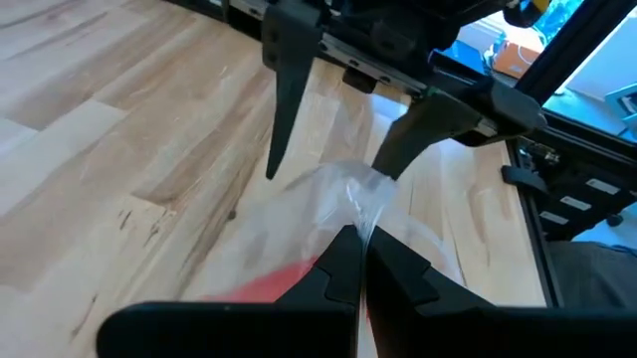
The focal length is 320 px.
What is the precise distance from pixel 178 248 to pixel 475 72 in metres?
0.488

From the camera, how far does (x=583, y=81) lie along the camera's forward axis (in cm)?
264.8

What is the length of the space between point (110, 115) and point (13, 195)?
10.0cm

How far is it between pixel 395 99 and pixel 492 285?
26.2 cm

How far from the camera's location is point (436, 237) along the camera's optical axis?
11.79 inches

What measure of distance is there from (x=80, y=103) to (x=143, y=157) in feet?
0.286

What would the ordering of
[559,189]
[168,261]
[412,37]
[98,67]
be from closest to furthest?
1. [412,37]
2. [168,261]
3. [98,67]
4. [559,189]

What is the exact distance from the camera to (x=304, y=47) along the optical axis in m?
0.156

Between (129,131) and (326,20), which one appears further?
(129,131)

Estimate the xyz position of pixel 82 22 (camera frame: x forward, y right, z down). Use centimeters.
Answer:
(36.6, -27.5, -18.4)

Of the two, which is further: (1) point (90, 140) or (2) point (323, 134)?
(2) point (323, 134)

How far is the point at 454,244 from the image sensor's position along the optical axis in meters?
0.300

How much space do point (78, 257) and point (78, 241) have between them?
0.012 m

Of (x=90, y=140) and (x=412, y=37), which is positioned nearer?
(x=412, y=37)

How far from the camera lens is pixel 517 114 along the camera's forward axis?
167mm

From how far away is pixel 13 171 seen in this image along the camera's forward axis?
23.2 cm

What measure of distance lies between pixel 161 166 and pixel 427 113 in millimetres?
216

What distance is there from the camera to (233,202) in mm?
265

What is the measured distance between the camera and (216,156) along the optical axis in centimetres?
29.2

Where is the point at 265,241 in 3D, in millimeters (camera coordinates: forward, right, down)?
(249, -43, 46)

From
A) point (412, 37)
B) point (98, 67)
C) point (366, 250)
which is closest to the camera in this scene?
point (366, 250)

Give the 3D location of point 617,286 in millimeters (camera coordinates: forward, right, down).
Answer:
(422, 392, 139)

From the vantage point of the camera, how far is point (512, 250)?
31.4cm
